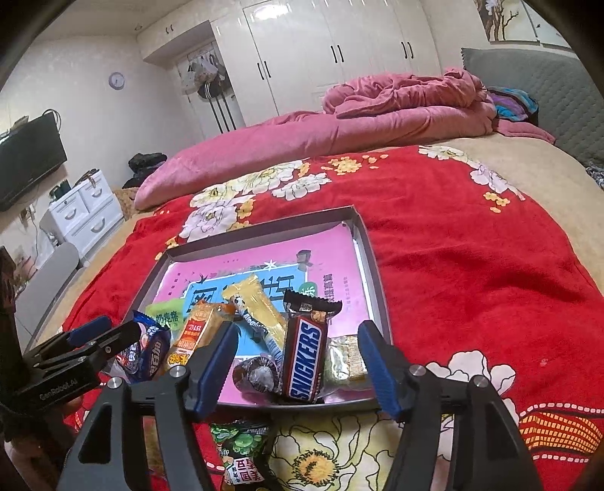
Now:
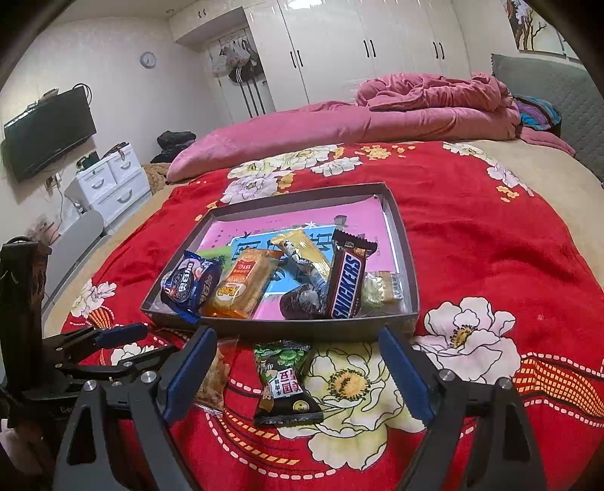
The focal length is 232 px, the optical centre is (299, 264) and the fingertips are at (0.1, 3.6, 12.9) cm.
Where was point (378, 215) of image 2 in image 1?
[348, 248]
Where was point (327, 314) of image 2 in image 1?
[284, 394]
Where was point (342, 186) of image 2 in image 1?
[305, 214]
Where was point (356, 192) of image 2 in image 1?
[321, 220]
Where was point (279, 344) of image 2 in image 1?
[235, 425]
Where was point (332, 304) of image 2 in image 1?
[288, 383]
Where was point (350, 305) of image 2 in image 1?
[311, 383]
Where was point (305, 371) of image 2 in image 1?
[268, 450]
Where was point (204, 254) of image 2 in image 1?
[157, 309]
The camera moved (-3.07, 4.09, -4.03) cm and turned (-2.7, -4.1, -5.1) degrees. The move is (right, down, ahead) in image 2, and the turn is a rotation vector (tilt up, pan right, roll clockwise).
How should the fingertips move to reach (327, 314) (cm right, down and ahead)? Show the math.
In image 1: (284, 394)
Lens distortion: too large to triangulate
Depth ≈ 18.8 cm
Right of the camera = (x − centre x) × depth ÷ focal length = (327 − 299) × 18.8 ÷ 232 = 2.3 cm
Down from the camera = (y − centre y) × depth ÷ focal length = (314 − 264) × 18.8 ÷ 232 = 4.1 cm
Offset = (right, down, depth) − fingertips = (2.3, 4.1, 18.8) − (0.1, 3.6, 12.9) = (2.2, 0.5, 5.9) cm
Between the fingers? no
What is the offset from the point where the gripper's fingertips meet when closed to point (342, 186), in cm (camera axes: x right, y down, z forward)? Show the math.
In image 1: (305, 214)
Lens distortion: too large to triangulate
Depth ≈ 33.2 cm
Right of the camera ≈ 6.6 cm
Down from the camera ≈ -11.7 cm
Offset = (right, down, depth) − fingertips = (6.6, -11.7, 33.2) − (0.1, 3.6, 12.9) = (6.5, -15.3, 20.3) cm
Between the fingers? no
